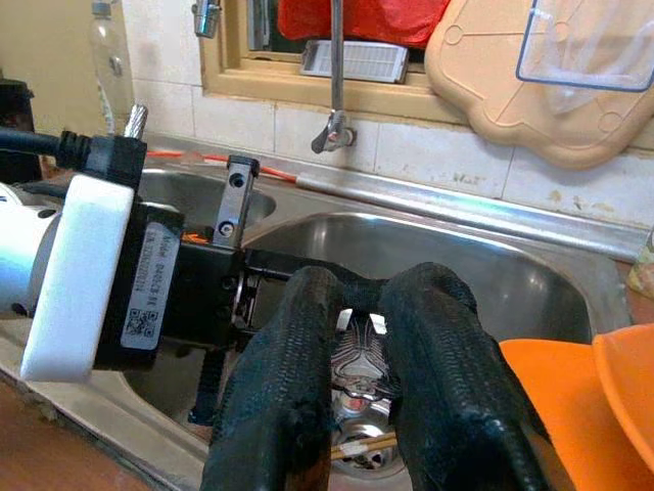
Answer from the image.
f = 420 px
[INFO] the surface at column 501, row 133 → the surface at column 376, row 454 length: 40 cm
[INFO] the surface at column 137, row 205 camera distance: 12 cm
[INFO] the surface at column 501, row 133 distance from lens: 50 cm
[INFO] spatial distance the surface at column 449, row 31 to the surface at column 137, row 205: 51 cm
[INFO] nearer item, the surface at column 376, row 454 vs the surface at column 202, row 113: the surface at column 376, row 454
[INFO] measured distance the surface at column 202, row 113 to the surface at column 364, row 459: 63 cm
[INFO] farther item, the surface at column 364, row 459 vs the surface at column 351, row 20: the surface at column 351, row 20
